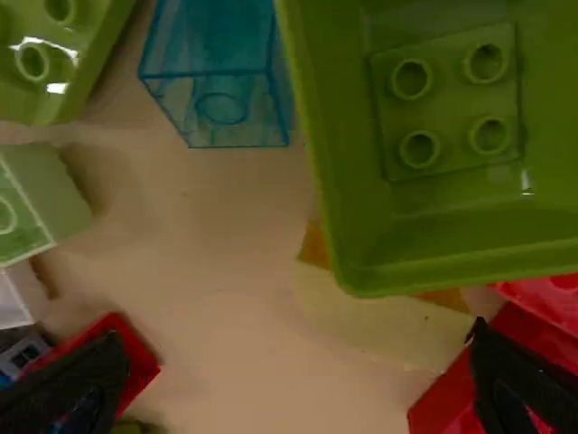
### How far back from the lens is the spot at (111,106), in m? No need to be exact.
0.12 meters

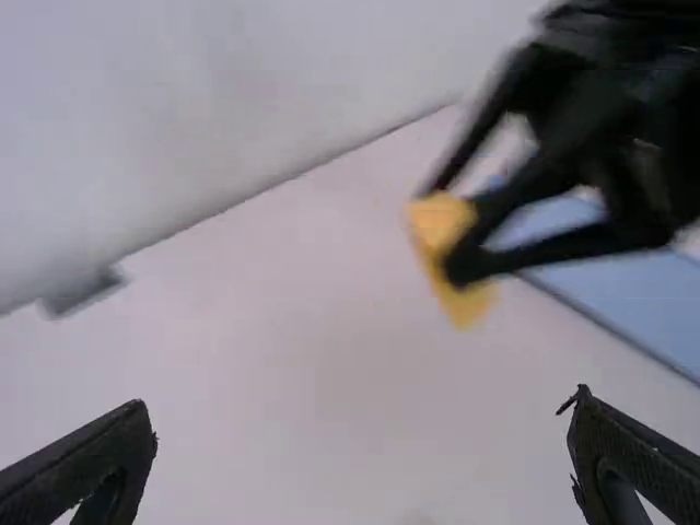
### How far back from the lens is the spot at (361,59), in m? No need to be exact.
0.58 meters

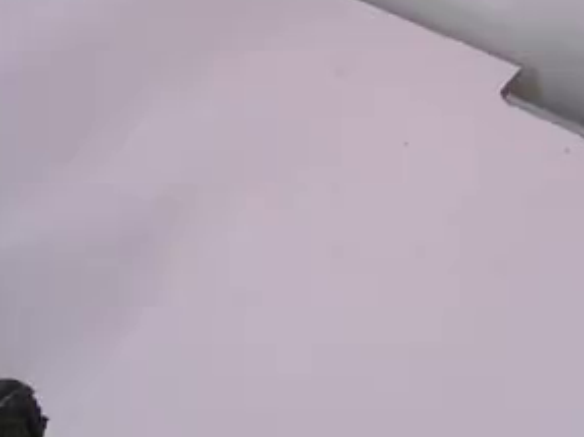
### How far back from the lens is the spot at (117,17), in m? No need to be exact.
0.54 meters

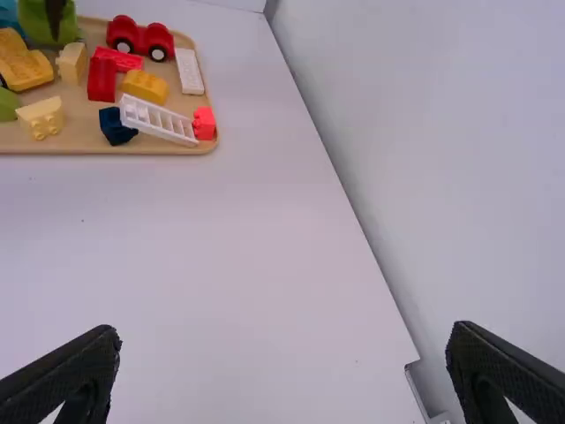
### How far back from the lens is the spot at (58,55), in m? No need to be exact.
0.47 meters

